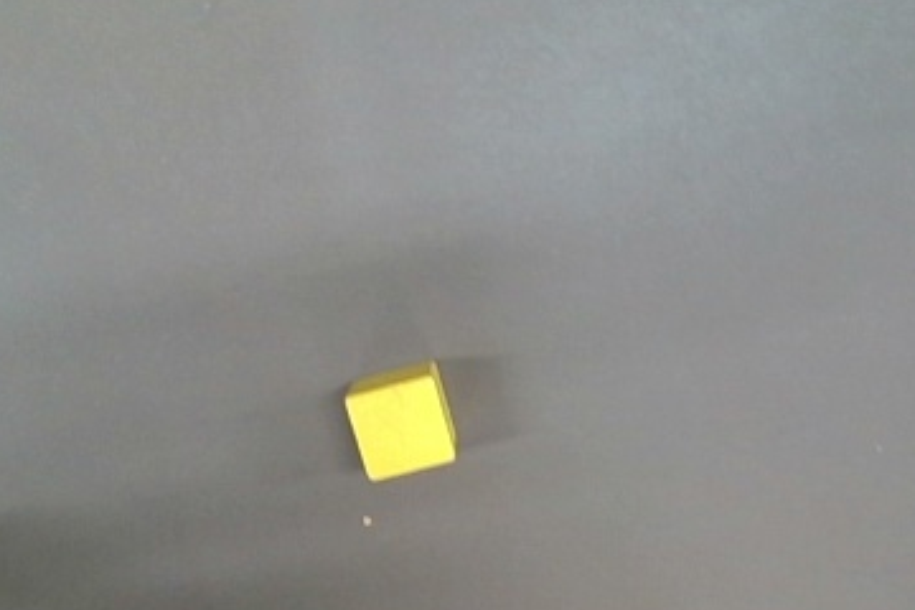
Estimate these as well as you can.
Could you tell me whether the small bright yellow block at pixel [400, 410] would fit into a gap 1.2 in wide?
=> no
